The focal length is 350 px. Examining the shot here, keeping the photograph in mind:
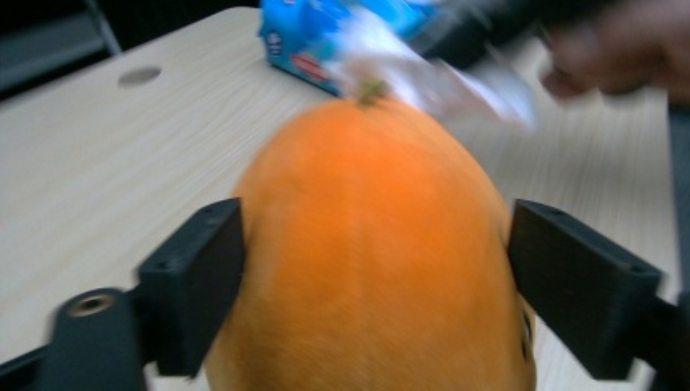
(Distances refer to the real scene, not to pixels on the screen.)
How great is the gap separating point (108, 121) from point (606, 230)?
0.425 m

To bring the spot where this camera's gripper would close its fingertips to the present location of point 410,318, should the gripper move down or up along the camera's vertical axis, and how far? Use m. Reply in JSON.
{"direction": "down", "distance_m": 0.019}

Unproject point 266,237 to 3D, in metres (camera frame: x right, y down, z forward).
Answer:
(-0.020, 0.010, 0.089)

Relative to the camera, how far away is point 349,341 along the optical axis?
0.074m

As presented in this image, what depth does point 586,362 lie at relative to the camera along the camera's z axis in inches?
2.67

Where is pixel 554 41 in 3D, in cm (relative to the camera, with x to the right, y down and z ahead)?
(8.9, -6.5, 14.8)

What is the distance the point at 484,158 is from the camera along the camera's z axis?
264 millimetres

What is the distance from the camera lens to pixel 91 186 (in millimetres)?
276

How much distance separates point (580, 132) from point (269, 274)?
0.293 metres

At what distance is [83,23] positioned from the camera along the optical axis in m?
1.671

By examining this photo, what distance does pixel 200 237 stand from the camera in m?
0.071

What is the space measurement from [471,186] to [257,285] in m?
0.060

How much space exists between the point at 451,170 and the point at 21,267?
272mm

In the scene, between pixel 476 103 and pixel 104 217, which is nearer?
pixel 476 103

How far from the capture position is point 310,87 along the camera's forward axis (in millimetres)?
364

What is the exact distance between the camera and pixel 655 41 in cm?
14.3

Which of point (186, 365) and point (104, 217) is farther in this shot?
point (104, 217)

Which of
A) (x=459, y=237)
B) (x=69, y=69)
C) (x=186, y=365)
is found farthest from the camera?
(x=69, y=69)

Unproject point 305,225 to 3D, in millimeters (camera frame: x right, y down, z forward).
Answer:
(-9, 7, 84)

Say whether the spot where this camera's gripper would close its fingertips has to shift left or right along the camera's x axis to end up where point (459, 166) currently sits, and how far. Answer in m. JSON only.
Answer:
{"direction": "right", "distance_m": 0.021}

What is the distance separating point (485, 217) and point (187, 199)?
0.734 ft

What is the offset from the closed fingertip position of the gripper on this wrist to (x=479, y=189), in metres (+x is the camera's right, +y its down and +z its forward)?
(0.027, -0.009, -0.018)

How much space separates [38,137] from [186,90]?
0.468 ft

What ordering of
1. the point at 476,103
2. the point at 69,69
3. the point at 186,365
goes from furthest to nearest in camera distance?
the point at 69,69
the point at 476,103
the point at 186,365

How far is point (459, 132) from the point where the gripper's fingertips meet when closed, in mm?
205

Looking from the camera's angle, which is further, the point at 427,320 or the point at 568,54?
the point at 568,54

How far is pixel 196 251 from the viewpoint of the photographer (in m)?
0.065
